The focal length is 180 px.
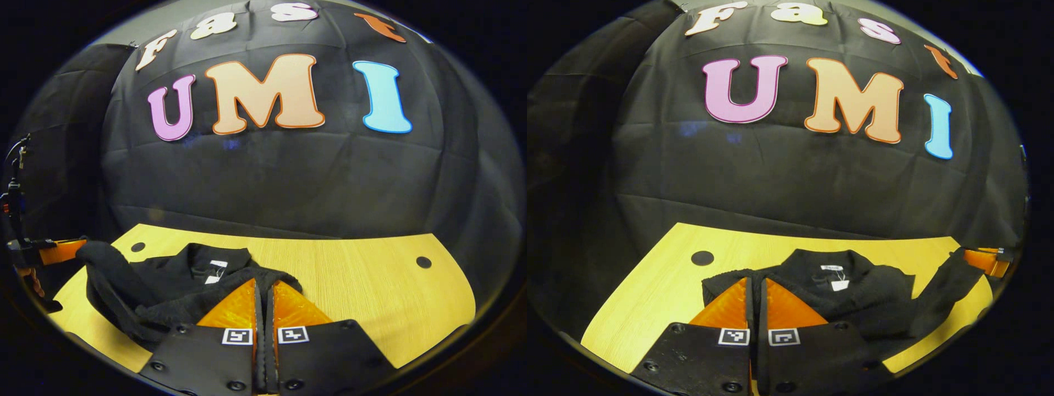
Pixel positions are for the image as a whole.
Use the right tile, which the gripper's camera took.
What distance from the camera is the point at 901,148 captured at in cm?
50.9

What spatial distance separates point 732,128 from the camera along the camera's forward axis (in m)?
0.534

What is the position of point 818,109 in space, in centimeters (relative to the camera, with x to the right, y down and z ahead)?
(10.1, -30.9, 49.6)

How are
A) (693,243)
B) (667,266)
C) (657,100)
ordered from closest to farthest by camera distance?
1. (667,266)
2. (693,243)
3. (657,100)

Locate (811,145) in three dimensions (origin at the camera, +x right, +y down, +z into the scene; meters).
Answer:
(0.072, -0.186, 0.543)

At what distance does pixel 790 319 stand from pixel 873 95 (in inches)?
25.55

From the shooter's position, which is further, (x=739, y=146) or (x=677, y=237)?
(x=739, y=146)

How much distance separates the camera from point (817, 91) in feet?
1.550

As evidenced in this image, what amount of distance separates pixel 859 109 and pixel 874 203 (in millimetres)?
356

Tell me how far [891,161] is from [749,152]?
47.5cm

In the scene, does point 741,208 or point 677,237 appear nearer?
point 677,237

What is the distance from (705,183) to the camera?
1.909 ft

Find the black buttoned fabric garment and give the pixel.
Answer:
(851, 293)

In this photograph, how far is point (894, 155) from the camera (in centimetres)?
51.7

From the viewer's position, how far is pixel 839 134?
52.6cm

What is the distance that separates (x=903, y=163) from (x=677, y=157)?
2.645 ft

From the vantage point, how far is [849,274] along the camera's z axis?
32.8 cm

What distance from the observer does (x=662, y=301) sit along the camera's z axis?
0.195 meters
